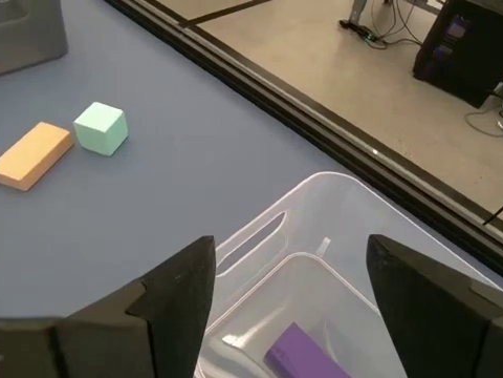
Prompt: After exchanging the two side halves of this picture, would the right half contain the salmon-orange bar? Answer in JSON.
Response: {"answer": "yes"}

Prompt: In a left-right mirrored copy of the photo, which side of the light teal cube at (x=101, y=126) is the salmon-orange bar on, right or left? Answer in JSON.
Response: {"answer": "right"}

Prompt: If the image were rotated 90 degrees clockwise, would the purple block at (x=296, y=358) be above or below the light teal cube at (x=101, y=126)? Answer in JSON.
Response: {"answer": "below"}

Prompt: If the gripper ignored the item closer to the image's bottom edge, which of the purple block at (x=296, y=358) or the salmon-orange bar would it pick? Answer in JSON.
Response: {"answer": "the salmon-orange bar"}

